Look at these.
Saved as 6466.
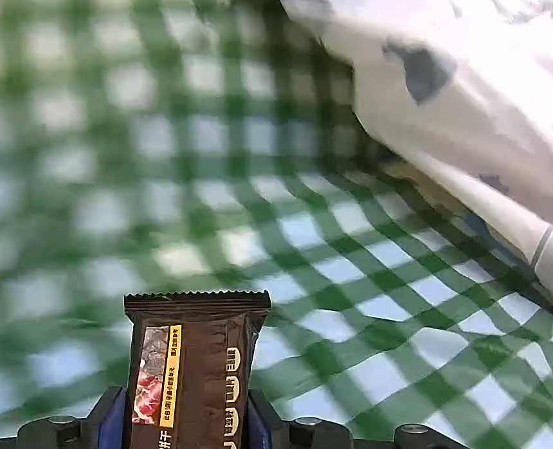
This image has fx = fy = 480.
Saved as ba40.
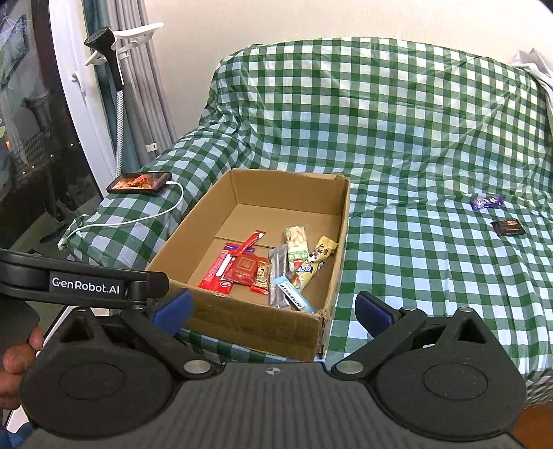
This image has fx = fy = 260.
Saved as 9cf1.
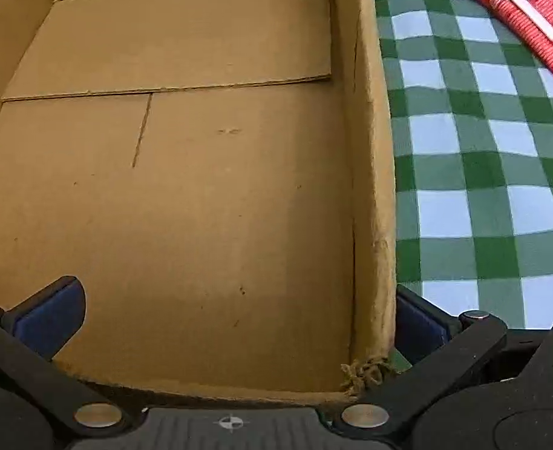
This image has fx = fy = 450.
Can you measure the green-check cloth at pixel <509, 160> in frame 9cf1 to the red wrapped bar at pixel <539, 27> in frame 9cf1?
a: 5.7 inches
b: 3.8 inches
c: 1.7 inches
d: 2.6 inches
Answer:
a
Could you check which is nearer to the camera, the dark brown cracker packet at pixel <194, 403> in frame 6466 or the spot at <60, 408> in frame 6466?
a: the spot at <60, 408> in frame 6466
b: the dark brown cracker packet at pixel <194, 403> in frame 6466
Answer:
b
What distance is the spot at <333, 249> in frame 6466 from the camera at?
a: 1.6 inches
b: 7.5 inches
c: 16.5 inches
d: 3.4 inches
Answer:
c
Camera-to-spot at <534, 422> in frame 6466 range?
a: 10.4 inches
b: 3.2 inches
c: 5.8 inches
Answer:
a
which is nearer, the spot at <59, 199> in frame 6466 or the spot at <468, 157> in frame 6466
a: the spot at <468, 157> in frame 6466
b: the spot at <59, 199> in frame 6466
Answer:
b
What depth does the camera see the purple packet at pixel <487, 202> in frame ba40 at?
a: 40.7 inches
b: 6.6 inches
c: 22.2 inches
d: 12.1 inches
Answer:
c
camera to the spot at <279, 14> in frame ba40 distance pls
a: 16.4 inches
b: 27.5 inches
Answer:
b
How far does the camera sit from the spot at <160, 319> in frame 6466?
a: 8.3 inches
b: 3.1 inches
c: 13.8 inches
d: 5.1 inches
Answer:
d
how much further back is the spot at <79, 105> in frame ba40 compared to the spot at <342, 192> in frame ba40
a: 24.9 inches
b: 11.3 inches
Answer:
b
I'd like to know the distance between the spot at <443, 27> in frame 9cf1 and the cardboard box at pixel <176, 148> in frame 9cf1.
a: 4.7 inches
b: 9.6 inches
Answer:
b
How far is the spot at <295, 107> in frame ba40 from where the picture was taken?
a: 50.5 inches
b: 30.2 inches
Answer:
b
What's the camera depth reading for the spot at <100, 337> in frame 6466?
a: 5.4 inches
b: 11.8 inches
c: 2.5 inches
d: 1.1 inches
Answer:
b
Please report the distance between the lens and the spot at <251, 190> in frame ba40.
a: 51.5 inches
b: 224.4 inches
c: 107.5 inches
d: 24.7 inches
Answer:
d
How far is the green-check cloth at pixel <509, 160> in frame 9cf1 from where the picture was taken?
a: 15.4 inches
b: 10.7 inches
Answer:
b
